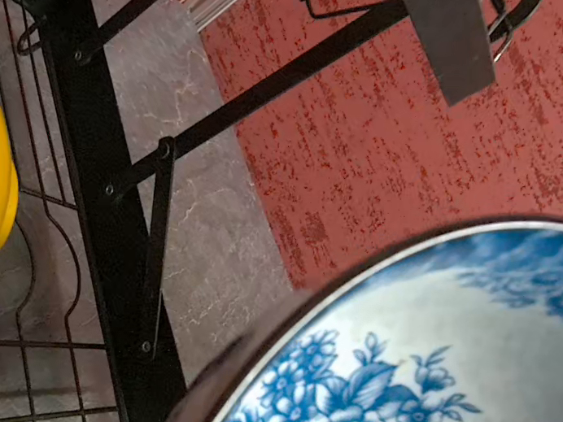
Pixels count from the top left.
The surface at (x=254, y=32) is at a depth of 0.83 metres.
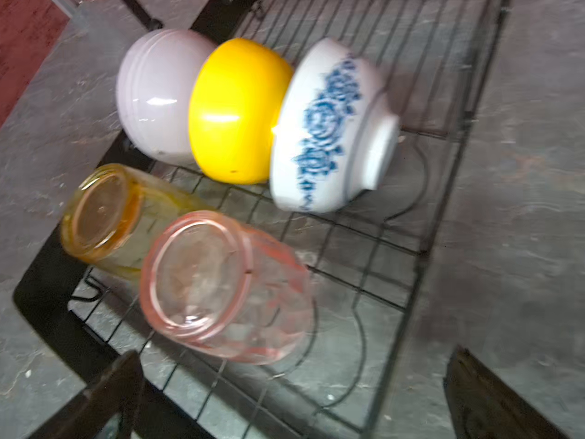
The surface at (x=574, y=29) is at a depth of 0.25 metres.
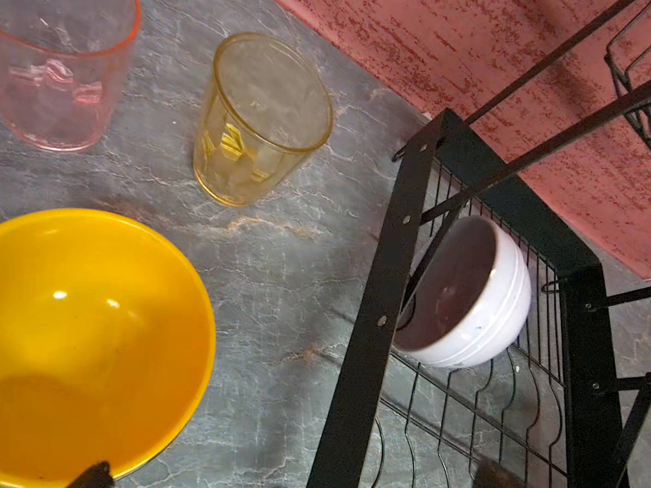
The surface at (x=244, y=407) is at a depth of 0.24 metres.
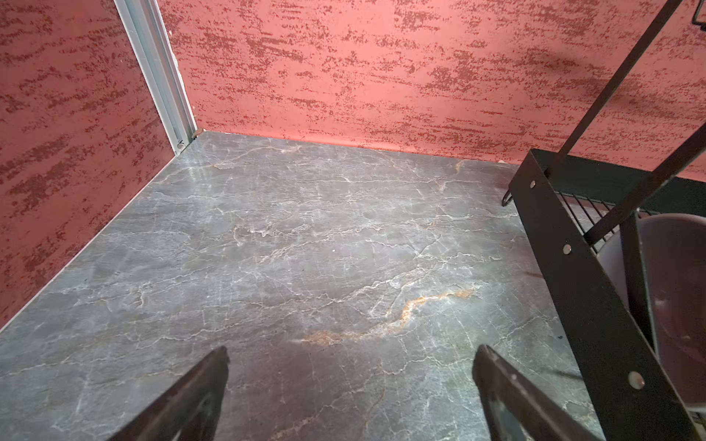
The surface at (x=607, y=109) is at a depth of 0.39 metres.
